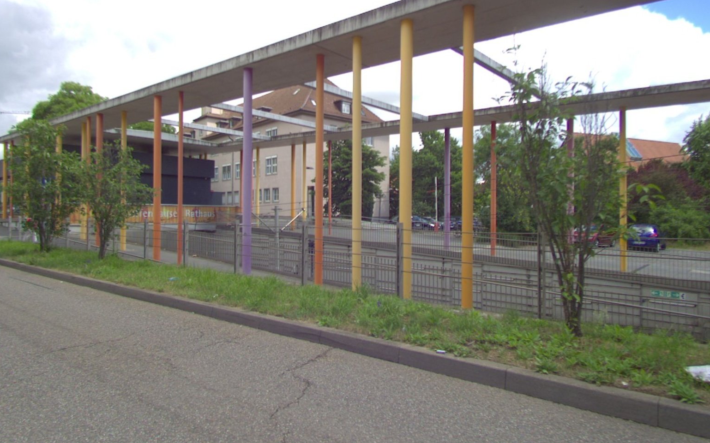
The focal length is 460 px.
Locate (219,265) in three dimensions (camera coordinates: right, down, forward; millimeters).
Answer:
(-5457, 1727, 18164)

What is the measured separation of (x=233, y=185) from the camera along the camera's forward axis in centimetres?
6025

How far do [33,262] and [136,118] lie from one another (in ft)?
36.4

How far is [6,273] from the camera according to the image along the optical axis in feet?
38.0

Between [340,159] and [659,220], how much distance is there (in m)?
23.5

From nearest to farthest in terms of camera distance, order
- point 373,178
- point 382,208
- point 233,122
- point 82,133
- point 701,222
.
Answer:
point 82,133 → point 701,222 → point 373,178 → point 382,208 → point 233,122

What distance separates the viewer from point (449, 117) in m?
21.6

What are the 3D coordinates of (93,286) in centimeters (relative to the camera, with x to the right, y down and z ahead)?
(-503, 122, 855)

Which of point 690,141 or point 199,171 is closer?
point 199,171

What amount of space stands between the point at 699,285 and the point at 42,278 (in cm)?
1957

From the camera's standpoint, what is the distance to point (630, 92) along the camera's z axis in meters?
17.2

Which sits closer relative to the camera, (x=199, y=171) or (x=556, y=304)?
(x=556, y=304)

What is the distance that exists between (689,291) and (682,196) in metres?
23.4

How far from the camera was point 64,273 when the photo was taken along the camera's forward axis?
9940 millimetres

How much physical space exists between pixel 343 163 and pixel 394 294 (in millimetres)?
19204

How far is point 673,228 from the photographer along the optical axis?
31132 mm

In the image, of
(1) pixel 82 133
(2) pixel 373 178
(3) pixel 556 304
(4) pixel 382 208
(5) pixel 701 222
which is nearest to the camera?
(3) pixel 556 304

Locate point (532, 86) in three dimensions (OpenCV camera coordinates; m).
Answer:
(1.74, -1.30, 4.66)

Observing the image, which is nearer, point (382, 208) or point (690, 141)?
point (690, 141)

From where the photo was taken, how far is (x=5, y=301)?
784 centimetres

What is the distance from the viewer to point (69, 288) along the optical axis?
905 cm

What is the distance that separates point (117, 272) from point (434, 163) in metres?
47.3

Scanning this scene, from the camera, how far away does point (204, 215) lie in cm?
3296
